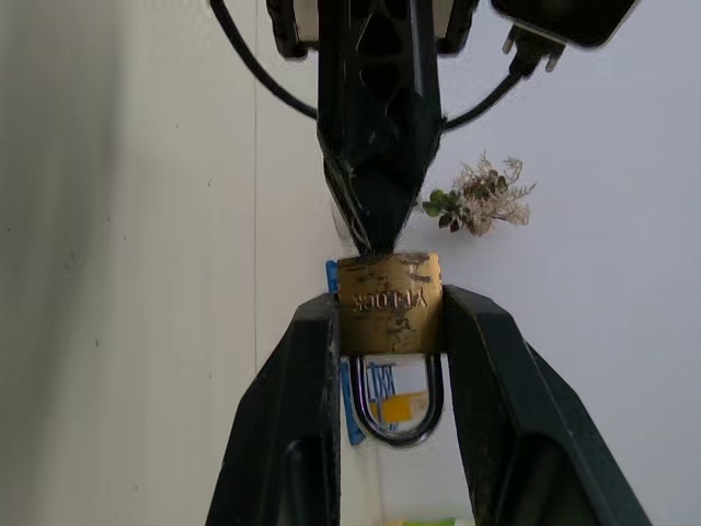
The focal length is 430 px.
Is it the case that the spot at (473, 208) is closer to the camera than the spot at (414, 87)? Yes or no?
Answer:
no
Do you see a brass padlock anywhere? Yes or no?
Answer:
yes
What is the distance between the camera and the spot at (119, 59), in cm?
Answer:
23.5 cm
